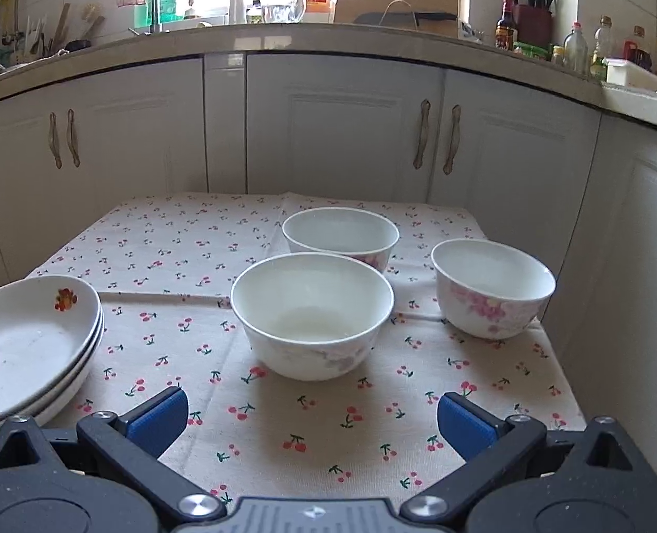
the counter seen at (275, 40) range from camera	23.9 in.
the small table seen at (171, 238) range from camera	17.8 in.
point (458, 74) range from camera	25.5 in.
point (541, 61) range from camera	22.7 in.
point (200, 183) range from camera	31.0 in.
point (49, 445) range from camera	2.4 in.
